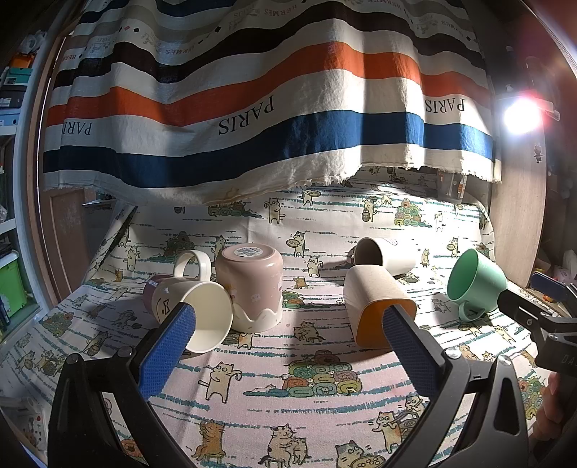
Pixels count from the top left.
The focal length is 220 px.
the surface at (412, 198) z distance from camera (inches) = 17
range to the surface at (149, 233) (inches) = 16
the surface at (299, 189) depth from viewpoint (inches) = 17
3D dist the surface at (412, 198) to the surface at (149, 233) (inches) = 23
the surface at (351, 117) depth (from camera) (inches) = 12
